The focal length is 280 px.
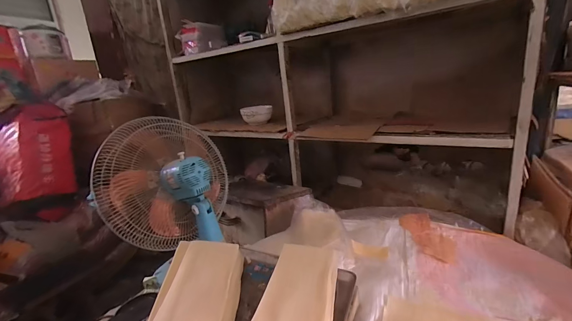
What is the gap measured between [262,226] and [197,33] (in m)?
0.952

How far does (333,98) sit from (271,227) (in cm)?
75.4

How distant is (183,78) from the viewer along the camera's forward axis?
155.0cm

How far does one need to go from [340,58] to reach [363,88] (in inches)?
7.09

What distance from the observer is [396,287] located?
634 millimetres

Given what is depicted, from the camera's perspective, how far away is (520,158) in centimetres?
74.5

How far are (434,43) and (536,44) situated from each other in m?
0.521

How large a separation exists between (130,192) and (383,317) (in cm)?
72.0

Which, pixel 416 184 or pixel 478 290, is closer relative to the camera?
pixel 478 290

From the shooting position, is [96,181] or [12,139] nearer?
[96,181]

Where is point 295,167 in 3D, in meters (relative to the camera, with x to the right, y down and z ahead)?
(0.042, 0.029, 1.197)

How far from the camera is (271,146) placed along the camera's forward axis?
167.3cm

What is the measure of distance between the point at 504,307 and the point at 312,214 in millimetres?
503

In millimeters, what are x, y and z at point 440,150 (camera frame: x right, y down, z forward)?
(651, -41, 1191)

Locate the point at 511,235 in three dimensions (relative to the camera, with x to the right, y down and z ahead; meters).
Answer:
(0.633, 0.211, 0.794)

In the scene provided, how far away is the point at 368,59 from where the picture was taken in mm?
1299

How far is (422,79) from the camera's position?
1.205m

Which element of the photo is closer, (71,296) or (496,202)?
(496,202)

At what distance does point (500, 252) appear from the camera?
0.738 m

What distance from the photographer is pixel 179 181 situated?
775 mm

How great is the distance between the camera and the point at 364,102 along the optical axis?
135.5cm

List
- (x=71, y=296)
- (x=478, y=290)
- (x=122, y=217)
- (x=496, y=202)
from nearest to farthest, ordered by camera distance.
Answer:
(x=478, y=290)
(x=122, y=217)
(x=496, y=202)
(x=71, y=296)

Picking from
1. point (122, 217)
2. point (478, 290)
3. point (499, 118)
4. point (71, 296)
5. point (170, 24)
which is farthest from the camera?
point (170, 24)
